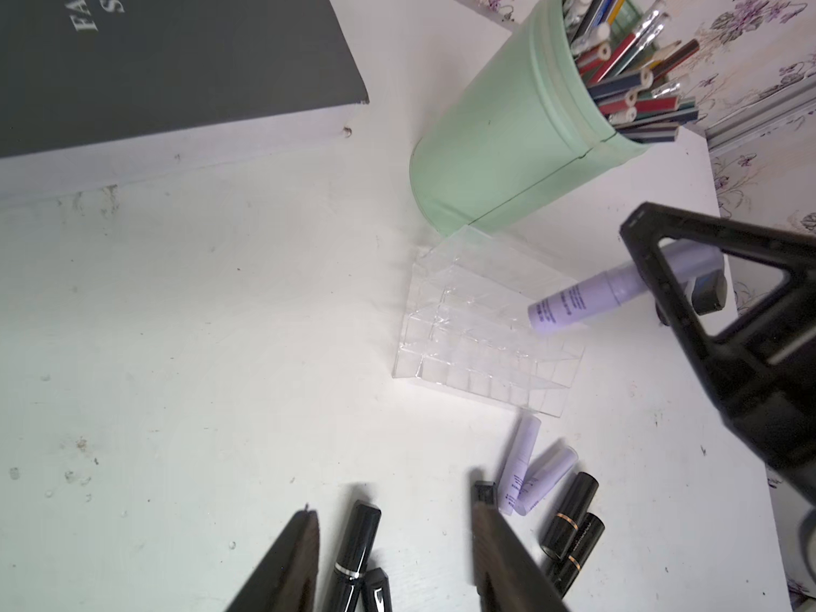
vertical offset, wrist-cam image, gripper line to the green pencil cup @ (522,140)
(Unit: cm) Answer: 7.9 centimetres up.
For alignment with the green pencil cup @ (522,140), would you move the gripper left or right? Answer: Right.
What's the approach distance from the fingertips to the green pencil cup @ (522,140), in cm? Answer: Around 17.7 centimetres.
